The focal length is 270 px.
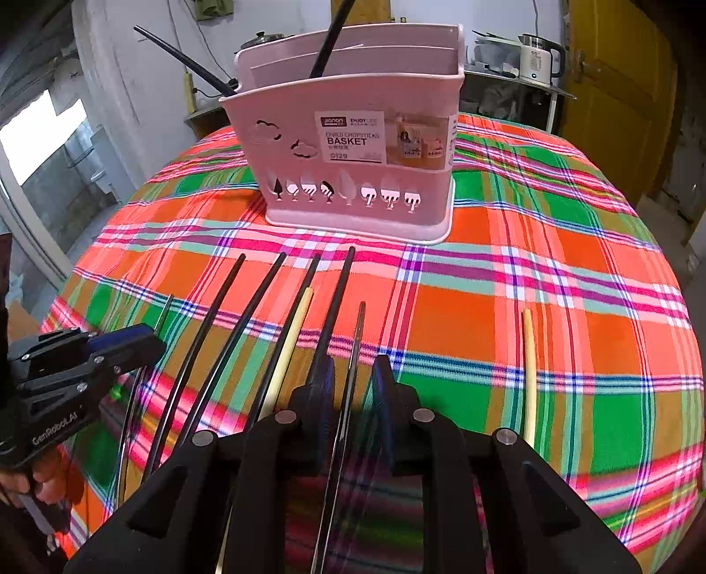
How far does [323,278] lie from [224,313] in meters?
0.07

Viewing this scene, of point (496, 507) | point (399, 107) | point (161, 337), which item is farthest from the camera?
point (161, 337)

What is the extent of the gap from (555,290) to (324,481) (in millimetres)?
166

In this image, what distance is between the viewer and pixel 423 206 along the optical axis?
0.516ft

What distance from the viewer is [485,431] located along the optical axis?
100mm

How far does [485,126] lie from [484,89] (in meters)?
1.12

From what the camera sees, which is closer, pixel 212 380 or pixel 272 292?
pixel 212 380

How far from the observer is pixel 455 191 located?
20.2 centimetres

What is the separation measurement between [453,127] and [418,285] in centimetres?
9.0

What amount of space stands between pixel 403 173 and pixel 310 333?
0.337 ft

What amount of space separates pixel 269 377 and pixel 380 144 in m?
0.14

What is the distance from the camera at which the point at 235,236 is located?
201mm

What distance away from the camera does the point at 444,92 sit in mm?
93

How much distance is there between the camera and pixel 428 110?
0.338 feet

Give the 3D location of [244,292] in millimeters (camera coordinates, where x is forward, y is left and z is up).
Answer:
(166, 69, 2)

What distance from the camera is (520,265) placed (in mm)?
149

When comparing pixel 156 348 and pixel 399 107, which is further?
pixel 156 348

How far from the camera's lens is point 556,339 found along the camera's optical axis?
0.12 meters

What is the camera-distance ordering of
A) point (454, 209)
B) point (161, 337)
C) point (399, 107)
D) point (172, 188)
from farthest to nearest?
1. point (172, 188)
2. point (454, 209)
3. point (161, 337)
4. point (399, 107)

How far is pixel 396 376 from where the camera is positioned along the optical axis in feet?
0.41

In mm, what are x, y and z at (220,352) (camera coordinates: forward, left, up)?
(143, 76, -33)

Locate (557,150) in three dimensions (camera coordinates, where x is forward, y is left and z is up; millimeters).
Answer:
(272, -308, 217)

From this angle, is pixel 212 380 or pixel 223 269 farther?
pixel 223 269
